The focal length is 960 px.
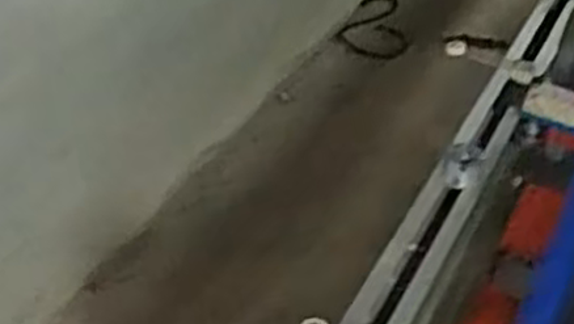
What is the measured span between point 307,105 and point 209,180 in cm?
28.6

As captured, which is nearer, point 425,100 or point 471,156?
point 471,156

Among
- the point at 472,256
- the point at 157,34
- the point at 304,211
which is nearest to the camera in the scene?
the point at 472,256

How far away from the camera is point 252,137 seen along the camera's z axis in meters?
2.082

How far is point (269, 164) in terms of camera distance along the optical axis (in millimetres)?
2066

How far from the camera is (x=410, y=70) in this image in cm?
214.2

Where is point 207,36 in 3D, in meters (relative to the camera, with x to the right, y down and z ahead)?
(-0.130, -0.207, 1.584)

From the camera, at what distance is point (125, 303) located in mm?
1712

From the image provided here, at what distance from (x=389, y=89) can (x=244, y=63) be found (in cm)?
55.1

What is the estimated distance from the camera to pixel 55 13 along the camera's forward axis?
1.313m

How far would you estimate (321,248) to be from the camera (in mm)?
1704

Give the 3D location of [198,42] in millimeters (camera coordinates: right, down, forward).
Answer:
(-144, -195, 1572)

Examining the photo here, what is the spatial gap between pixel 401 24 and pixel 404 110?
1.145 feet

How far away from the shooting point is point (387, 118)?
213.3 cm

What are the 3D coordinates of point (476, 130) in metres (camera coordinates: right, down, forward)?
(0.189, -0.031, 0.967)

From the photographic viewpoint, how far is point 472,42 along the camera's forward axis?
2.244 metres

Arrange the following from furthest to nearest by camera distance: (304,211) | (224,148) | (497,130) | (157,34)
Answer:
(224,148), (304,211), (157,34), (497,130)

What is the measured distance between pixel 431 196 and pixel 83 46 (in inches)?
27.21

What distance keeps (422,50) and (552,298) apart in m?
1.506

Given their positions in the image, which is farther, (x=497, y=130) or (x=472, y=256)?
(x=497, y=130)

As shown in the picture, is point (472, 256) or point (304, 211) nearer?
point (472, 256)

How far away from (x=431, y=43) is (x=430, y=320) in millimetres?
1452

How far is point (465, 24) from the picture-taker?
7.309ft
